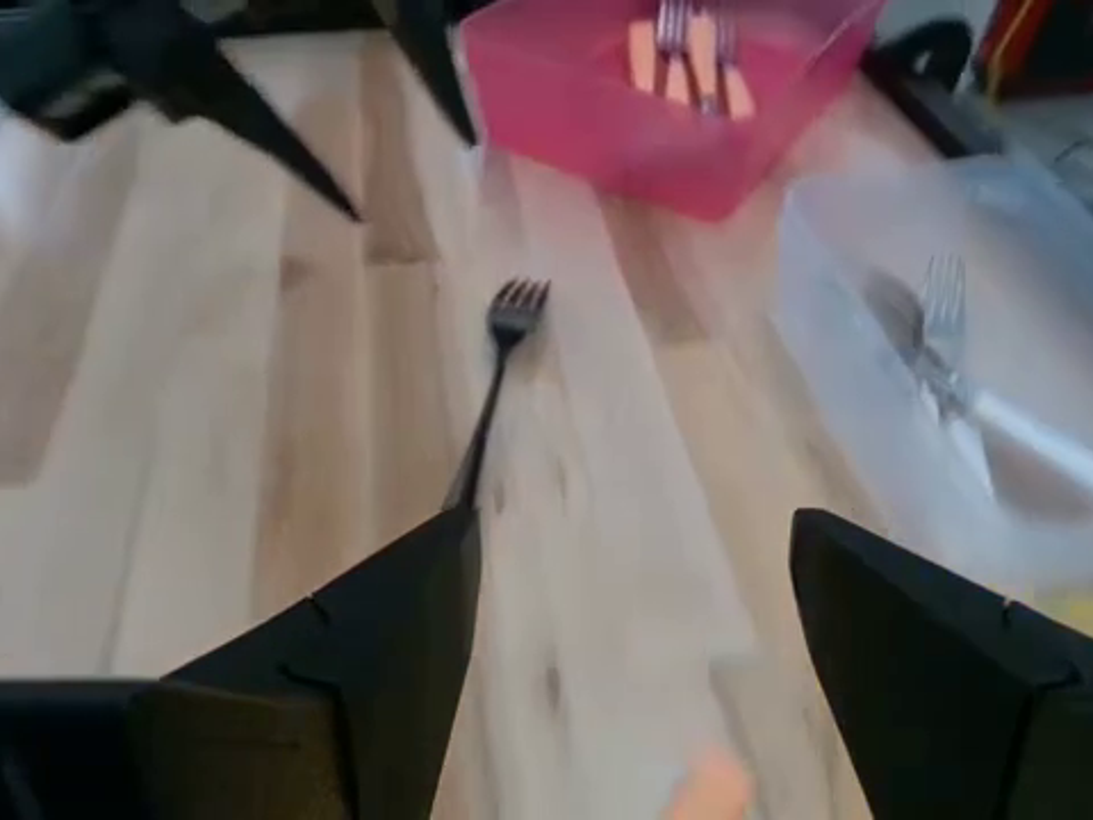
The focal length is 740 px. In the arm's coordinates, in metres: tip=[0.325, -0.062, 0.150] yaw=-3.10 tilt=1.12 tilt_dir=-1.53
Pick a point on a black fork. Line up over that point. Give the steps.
Black fork: pixel (515, 310)
Spot straight below the gripper: below the picture
Gap right in the picture ≈ -0.035 m
Gap up in the picture ≈ 0.216 m
Picture right, in the arm's axes = (cos(yaw), sin(yaw)) = (cos(-3.10), sin(-3.10)) = (-0.999, -0.042)
Picture up, in the arm's axes = (-sin(yaw), cos(yaw)) = (0.042, -0.999)
Move = gap right × picture right + gap up × picture up = -0.035 × (-0.999, -0.042) + 0.216 × (0.042, -0.999) = (0.044, -0.214) m
New position = tip + move = (0.325, -0.062) + (0.044, -0.214) = (0.369, -0.276) m
Distance to move = √(0.044² + (-0.214)²) = 0.218 m
Lined up to begin with (within 0.02 m)? 0.218 ≥ 0.02, so no
